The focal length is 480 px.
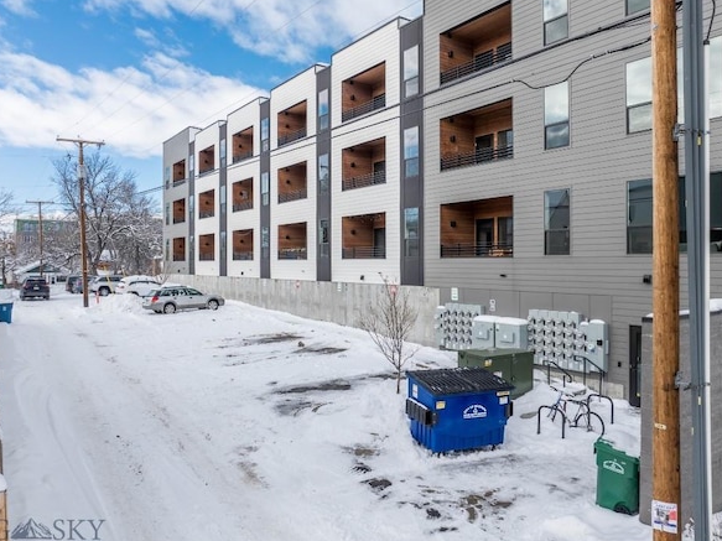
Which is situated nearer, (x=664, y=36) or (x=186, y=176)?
(x=664, y=36)

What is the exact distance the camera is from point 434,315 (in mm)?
18693

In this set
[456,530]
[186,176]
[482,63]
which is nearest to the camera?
[456,530]

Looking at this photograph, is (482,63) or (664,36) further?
(482,63)

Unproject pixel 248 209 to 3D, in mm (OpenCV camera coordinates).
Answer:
(-7788, -4188, 33078)

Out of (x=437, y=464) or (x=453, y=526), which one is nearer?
(x=453, y=526)

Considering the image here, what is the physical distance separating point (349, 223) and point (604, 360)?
1414 cm

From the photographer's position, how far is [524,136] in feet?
51.2

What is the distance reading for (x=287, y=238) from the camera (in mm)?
30075

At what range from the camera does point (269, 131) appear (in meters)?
30.5

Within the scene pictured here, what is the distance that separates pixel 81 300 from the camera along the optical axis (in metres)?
38.3

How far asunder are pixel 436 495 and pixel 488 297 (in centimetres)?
1038

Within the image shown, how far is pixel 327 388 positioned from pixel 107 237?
176 feet

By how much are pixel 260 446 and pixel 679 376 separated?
6.76 metres

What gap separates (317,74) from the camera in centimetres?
2612

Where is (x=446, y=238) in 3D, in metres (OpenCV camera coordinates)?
(3.34, -1.26, 18.97)

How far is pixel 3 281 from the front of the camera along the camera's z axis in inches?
2195

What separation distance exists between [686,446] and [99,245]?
6235cm

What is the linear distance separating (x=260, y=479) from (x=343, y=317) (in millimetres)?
16423

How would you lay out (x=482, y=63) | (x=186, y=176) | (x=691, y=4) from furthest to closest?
(x=186, y=176) → (x=482, y=63) → (x=691, y=4)

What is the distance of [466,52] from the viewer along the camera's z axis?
1921 centimetres

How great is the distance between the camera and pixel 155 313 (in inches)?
1119

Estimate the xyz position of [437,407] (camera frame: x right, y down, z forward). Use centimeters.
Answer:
(132, 236, 836)
